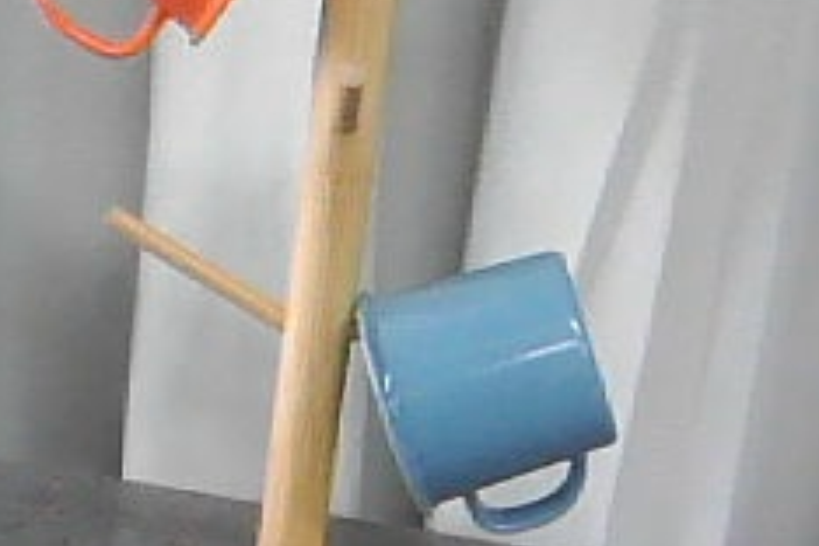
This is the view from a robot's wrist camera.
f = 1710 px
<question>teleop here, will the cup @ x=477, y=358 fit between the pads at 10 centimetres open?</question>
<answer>yep</answer>
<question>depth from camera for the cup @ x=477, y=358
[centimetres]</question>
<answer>approximately 51.7 centimetres</answer>
